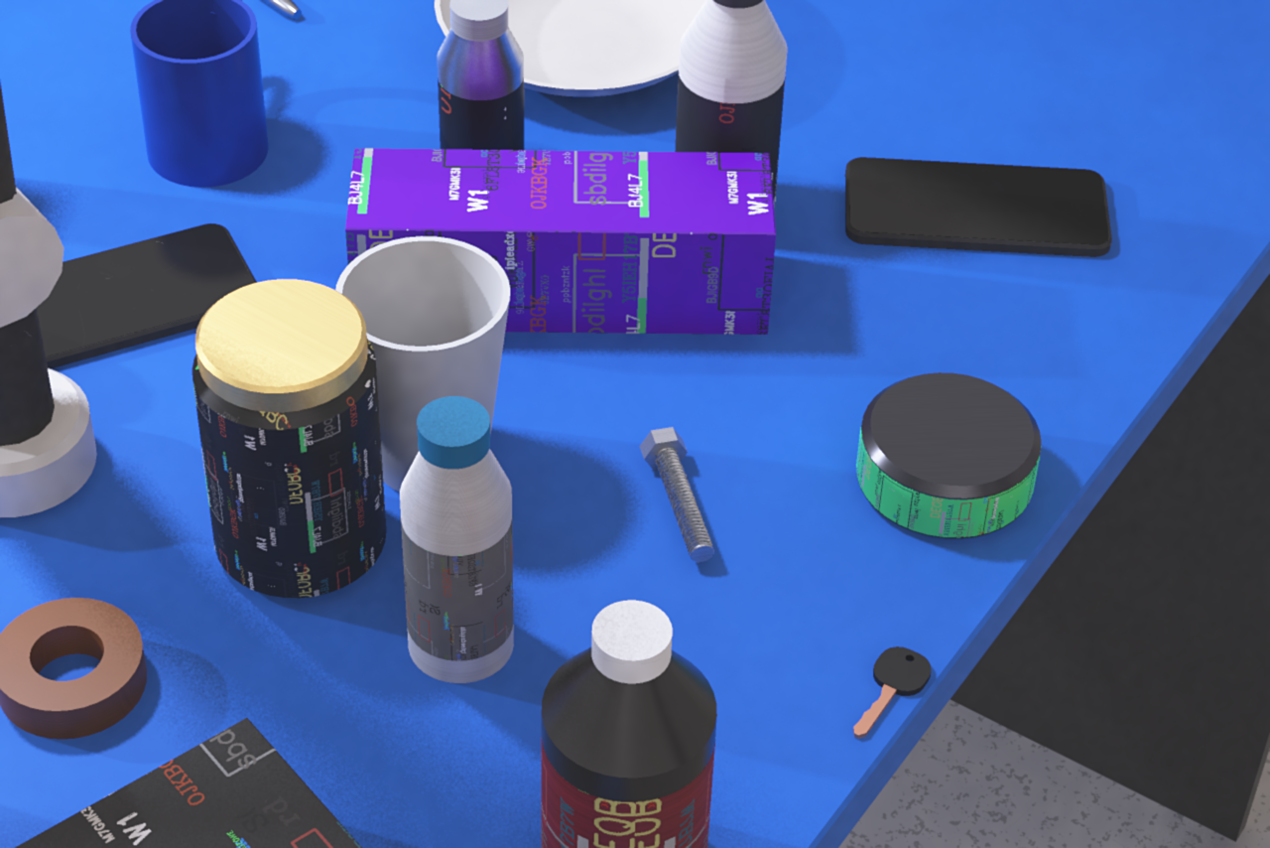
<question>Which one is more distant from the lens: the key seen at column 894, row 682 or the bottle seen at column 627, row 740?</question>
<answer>key</answer>
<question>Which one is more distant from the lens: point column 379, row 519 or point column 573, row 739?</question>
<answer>point column 379, row 519</answer>
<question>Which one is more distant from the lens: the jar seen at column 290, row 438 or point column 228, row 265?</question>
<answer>point column 228, row 265</answer>
